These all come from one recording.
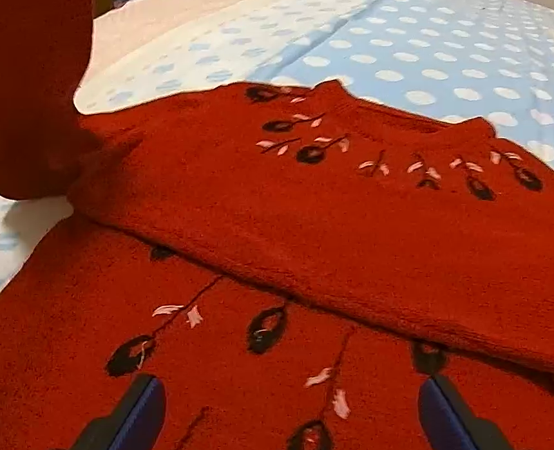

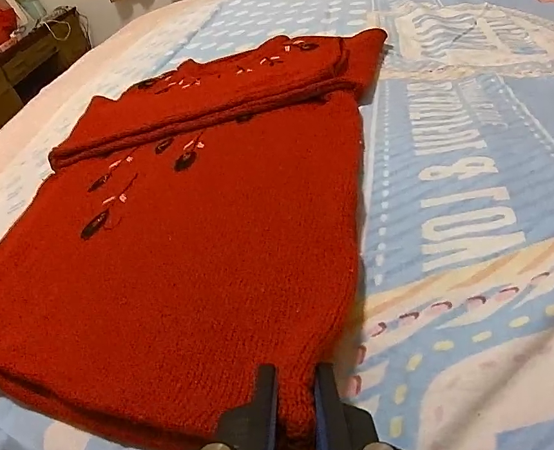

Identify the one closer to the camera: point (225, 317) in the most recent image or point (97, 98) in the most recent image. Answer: point (225, 317) in the most recent image
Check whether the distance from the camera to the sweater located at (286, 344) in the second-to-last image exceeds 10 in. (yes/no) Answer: no
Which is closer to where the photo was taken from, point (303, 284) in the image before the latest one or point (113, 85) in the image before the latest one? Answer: point (303, 284) in the image before the latest one
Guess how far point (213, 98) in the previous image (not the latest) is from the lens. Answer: 14.4 in
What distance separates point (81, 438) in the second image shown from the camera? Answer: 5.6 in
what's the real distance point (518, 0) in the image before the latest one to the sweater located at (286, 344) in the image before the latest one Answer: 48.7 in
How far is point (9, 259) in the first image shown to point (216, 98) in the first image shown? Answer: 9.2 in
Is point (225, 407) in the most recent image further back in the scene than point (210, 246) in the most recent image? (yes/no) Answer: no
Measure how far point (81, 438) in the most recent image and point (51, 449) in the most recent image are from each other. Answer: 0.8 in
